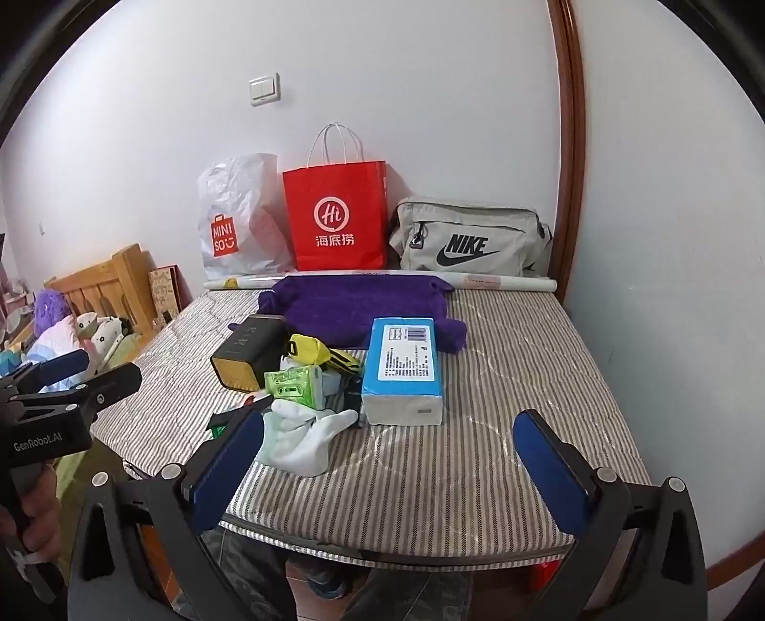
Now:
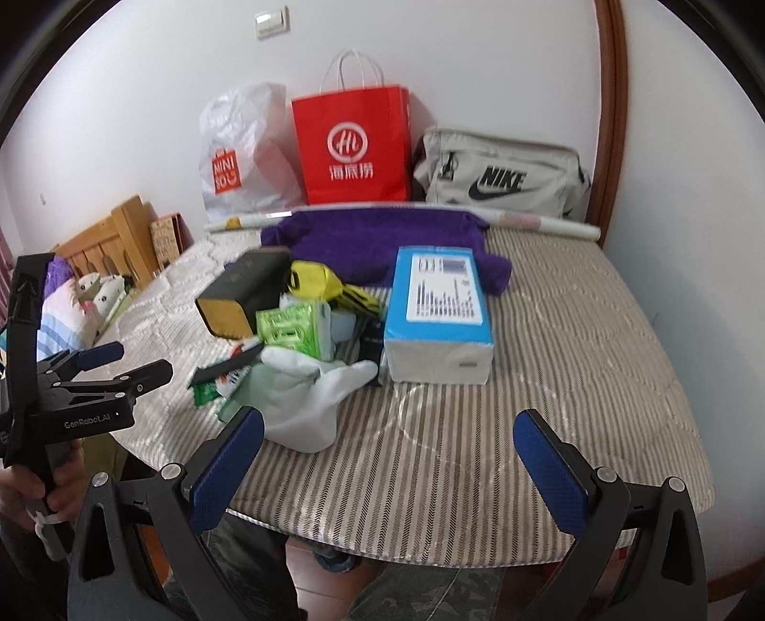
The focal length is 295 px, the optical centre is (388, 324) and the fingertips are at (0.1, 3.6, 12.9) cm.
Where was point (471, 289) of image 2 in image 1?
[428, 353]
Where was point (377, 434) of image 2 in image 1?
[359, 463]
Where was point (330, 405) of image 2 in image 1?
[323, 442]
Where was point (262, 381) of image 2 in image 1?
[271, 425]
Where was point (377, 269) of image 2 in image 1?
[357, 333]
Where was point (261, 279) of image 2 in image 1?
[265, 343]
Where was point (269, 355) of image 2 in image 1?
[277, 406]
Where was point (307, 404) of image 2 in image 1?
[306, 441]
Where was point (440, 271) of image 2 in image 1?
[405, 338]
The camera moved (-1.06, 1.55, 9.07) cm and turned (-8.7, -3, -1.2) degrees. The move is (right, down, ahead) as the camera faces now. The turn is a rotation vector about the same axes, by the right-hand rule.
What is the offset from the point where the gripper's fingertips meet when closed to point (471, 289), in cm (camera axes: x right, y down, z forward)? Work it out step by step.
Match in image 1: (428, 353)
Lens distortion: too large to triangulate
Estimated depth ≈ 27.0 cm
Right of the camera ≈ 7.8 cm
Down from the camera ≈ -3.3 cm
Offset = (right, down, depth) − fingertips = (7.8, -3.3, 27.0) − (0.1, 3.6, 12.9) = (7.7, -6.9, 14.1) cm
Between the fingers? no
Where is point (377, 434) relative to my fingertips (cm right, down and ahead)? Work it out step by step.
Match in image 1: (359, 463)
Lens distortion: too large to triangulate
Estimated depth ≈ 22.9 cm
Right of the camera ≈ -0.9 cm
Down from the camera ≈ 9.1 cm
Offset = (right, down, depth) − fingertips = (-0.9, 9.1, 22.9) − (0.1, 3.6, 12.9) = (-1.0, 5.5, 10.0) cm
Between the fingers? no
